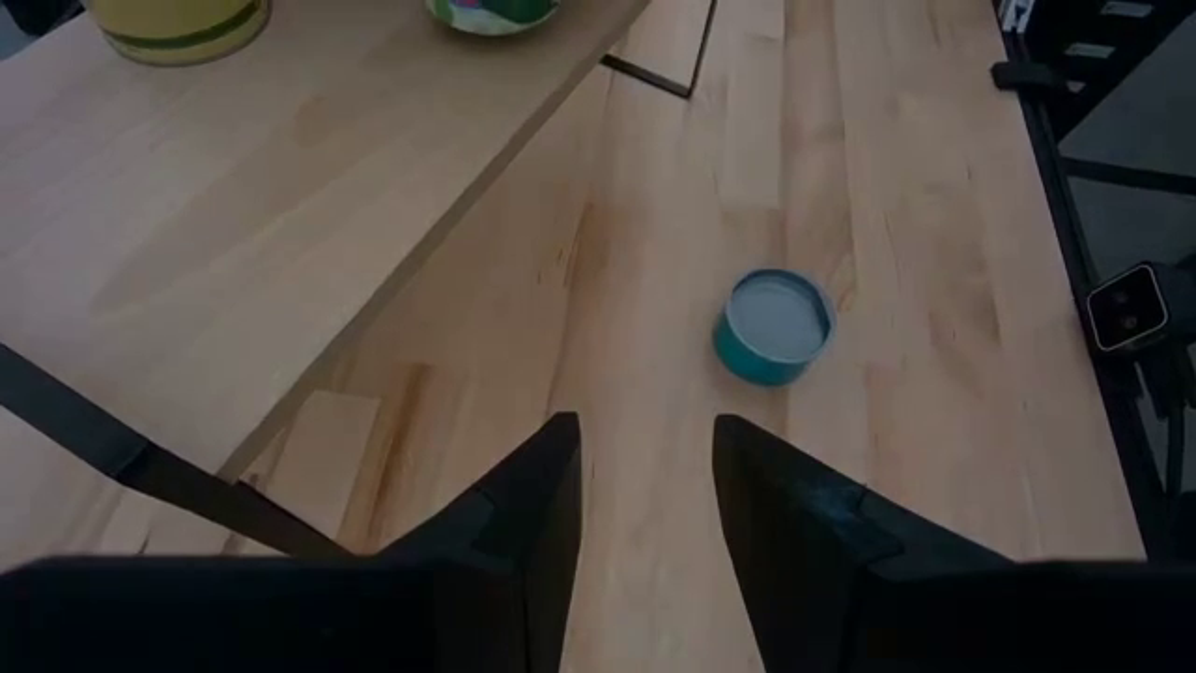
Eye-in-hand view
What is the distance between the camera and the tuna can seen at (772, 322) (centimeters)? No need to be exact. Just the number. 35
I'm about to grab the tuna can seen at (772, 322). How wide is it (centimeters)? No need to be exact. Just the number. 6
